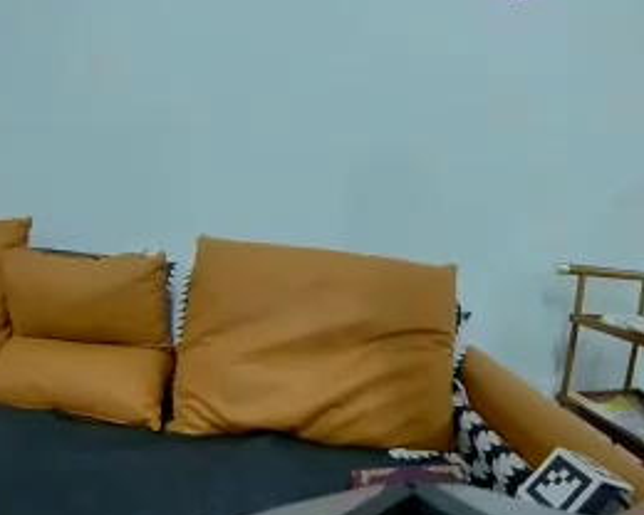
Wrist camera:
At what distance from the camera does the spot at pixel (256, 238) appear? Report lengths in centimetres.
87.8 centimetres or so.
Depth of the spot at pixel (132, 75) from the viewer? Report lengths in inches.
It's 32.9 inches away.
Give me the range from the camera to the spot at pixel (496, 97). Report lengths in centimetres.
Maybe 85.7 centimetres.
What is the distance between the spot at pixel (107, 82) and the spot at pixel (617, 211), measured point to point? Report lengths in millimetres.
~1405 millimetres
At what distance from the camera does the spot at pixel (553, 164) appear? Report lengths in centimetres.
Close to 87.3 centimetres.
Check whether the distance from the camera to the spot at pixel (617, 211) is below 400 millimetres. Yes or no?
No.
